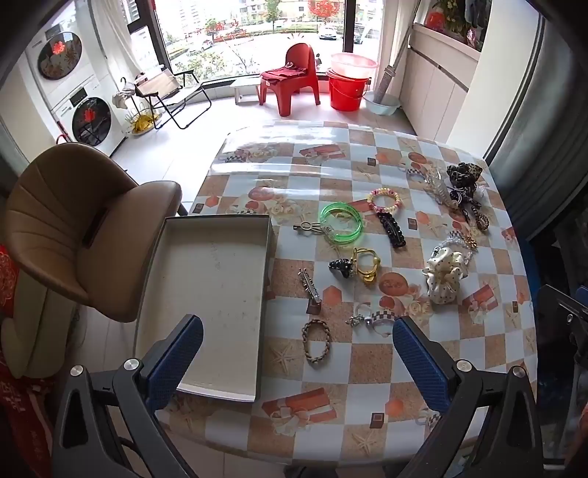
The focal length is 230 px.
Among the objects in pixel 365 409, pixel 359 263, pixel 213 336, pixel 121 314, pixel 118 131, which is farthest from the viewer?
pixel 118 131

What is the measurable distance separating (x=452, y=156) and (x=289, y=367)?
2.131 feet

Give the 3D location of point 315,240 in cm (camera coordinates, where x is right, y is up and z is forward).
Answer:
(3.2, 1.8, 38.8)

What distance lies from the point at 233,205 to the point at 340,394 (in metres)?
0.383

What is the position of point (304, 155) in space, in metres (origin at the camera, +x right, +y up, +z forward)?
(0.017, 0.218, 0.486)

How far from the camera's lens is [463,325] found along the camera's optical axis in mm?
301

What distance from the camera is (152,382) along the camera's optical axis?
5.8cm

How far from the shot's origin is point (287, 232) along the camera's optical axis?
0.397 meters

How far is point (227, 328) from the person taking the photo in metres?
0.319

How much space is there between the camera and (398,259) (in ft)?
1.199

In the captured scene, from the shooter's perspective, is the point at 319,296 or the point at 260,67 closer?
the point at 319,296

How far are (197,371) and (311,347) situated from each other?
0.179 metres

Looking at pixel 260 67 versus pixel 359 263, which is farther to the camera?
pixel 260 67

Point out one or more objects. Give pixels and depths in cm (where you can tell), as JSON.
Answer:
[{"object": "red chair", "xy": [290, 77], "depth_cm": 129.8}, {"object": "black hair clip", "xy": [392, 229], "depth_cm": 38.5}, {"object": "braided bracelet", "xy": [317, 342]}, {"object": "cream polka-dot scrunchie", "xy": [444, 274], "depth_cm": 31.5}, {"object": "leopard scrunchie", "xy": [463, 175], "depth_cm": 40.7}, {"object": "brown chair", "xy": [73, 227]}]

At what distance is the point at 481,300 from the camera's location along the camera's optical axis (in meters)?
0.317

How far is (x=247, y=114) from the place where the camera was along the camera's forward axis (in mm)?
1592

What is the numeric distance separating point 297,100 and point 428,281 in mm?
1910

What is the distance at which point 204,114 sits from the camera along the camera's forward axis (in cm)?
165.8
